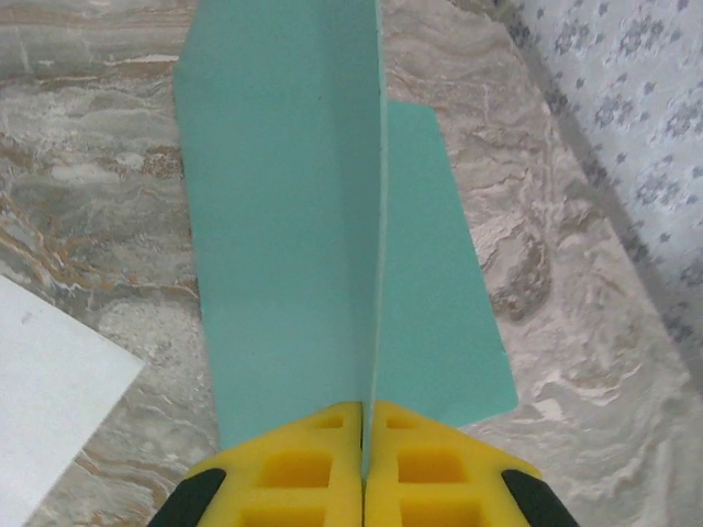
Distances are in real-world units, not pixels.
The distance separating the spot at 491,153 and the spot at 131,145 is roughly 35.1 centimeters.
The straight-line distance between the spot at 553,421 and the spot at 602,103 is 41.7 centimeters.
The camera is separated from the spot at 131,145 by 30.4 centimeters.
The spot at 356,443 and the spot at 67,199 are 28.6 centimeters apart.
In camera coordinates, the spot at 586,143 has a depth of 58.8 centimeters.
